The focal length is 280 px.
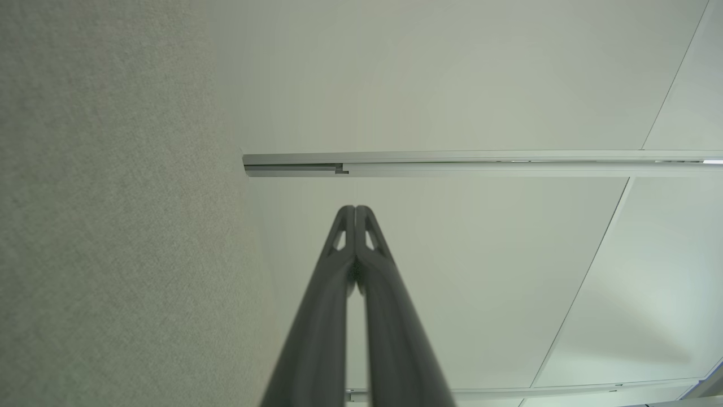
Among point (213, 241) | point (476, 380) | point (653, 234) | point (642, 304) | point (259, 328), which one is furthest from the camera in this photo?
point (476, 380)

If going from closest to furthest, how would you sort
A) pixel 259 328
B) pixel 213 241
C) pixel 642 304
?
1. pixel 213 241
2. pixel 259 328
3. pixel 642 304

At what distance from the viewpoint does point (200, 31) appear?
0.294 metres

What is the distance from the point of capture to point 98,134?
0.166 metres

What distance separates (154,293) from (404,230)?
654 millimetres

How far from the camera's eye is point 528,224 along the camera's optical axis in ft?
2.573

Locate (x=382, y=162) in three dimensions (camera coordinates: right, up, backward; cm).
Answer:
(5.6, 8.1, -70.5)

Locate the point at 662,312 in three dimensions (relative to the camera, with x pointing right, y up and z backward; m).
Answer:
(1.108, -0.434, -0.950)

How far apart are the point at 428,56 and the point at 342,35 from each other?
18.7cm

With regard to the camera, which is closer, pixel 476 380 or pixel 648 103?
pixel 648 103

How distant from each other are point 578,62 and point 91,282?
33.11 inches

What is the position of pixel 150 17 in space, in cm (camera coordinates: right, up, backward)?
(-17.0, 14.3, -21.6)

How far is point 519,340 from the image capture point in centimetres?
101.8

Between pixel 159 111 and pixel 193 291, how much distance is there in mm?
161

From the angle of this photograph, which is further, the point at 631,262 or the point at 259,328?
the point at 631,262

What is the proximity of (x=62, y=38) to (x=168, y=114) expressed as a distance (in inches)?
3.55

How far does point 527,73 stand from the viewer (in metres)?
0.600

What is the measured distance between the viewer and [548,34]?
56.5cm

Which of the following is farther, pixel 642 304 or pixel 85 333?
pixel 642 304

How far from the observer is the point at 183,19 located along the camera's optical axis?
0.264m

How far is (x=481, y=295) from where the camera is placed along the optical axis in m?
0.912

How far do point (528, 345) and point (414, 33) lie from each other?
1.149 metres

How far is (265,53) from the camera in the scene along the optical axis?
587mm
